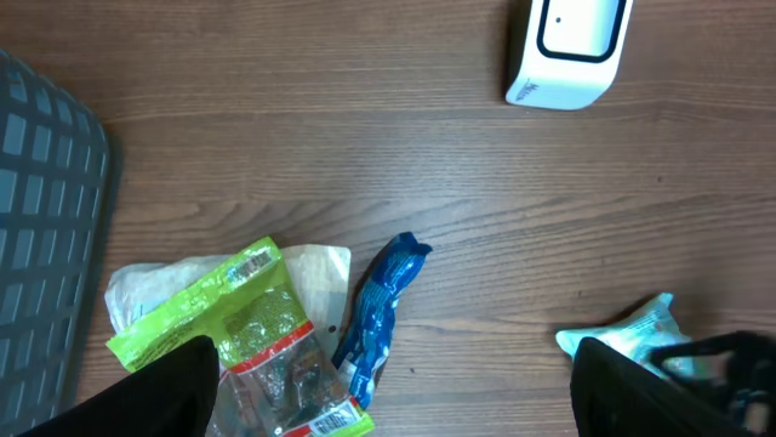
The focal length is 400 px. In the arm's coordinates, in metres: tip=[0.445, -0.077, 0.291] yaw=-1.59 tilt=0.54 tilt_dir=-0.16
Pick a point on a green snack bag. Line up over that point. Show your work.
Green snack bag: pixel (284, 398)
Going straight down, the gripper lands at: (362, 277)
Offset right in the picture ≈ -0.063 m
Offset up in the picture ≈ -0.095 m
Picture right, in the arm's axes = (cos(yaw), sin(yaw)) = (cos(-1.59), sin(-1.59)) = (-0.019, -1.000)
Picture up, in the arm's axes = (-sin(yaw), cos(yaw)) = (1.000, -0.019)
Move = offset right × picture right + offset up × picture up = -0.063 × (-0.019, -1.000) + (-0.095) × (1.000, -0.019) = (-0.094, 0.065) m
New position = tip + move = (0.445, -0.077) + (-0.094, 0.065) = (0.351, -0.012) m
Distance to move = √((-0.094)² + 0.065²) = 0.114 m
Already lined up (within 0.02 m)? 0.114 ≥ 0.02, so no
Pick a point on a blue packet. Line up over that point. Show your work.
Blue packet: pixel (359, 358)
Going straight down, the gripper lands at: (362, 277)
Offset right in the picture ≈ -0.003 m
Offset up in the picture ≈ -0.069 m
Picture right, in the arm's axes = (cos(yaw), sin(yaw)) = (cos(-1.59), sin(-1.59)) = (-0.019, -1.000)
Picture up, in the arm's axes = (-sin(yaw), cos(yaw)) = (1.000, -0.019)
Move = offset right × picture right + offset up × picture up = -0.003 × (-0.019, -1.000) + (-0.069) × (1.000, -0.019) = (-0.069, 0.004) m
New position = tip + move = (0.445, -0.077) + (-0.069, 0.004) = (0.376, -0.073) m
Distance to move = √((-0.069)² + 0.004²) = 0.069 m
Already lined up (within 0.02 m)? 0.069 ≥ 0.02, so no
